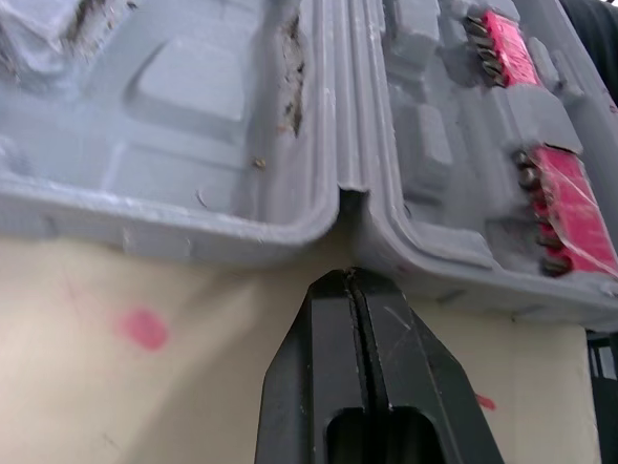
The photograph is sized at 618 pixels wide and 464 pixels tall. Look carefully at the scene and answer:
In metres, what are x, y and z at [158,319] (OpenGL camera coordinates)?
(-0.032, -0.019, -0.090)

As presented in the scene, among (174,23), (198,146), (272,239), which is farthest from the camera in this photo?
(174,23)

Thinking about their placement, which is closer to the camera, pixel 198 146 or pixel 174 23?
pixel 198 146

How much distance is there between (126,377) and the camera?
0.274ft

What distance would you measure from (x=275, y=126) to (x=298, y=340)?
6.0 cm

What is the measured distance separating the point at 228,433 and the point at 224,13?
12.3 centimetres

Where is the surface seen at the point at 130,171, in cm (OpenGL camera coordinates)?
(-4.1, 1.4, -9.8)

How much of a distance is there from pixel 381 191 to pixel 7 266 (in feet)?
0.251

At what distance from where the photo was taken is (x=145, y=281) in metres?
0.090

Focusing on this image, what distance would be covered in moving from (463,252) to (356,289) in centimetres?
2.4

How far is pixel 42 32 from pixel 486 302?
0.121 meters

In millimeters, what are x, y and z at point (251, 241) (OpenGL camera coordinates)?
(-11, -2, -77)

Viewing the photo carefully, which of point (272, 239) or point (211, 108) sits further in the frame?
point (211, 108)

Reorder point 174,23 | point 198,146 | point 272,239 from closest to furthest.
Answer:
point 272,239, point 198,146, point 174,23

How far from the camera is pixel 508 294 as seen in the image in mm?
92

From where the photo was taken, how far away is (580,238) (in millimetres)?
111

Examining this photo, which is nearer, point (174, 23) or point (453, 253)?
point (453, 253)

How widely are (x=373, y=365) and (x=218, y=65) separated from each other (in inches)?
3.82

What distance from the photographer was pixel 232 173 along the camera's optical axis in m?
0.105

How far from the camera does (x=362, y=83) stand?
105 millimetres

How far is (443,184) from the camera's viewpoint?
0.123m

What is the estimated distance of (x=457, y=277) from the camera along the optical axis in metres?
0.084

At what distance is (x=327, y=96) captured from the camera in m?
0.098
